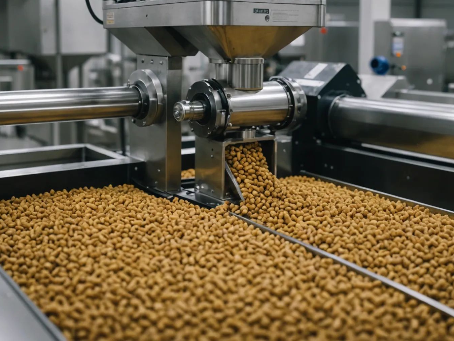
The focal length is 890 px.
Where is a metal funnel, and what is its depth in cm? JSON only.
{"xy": [214, 24], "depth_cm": 163.2}
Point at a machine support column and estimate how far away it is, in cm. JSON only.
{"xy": [160, 131], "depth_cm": 190.4}
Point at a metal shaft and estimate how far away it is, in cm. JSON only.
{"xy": [59, 105], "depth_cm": 183.9}
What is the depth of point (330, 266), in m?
1.484
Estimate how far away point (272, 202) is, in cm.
180.1
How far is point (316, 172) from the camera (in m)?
2.163
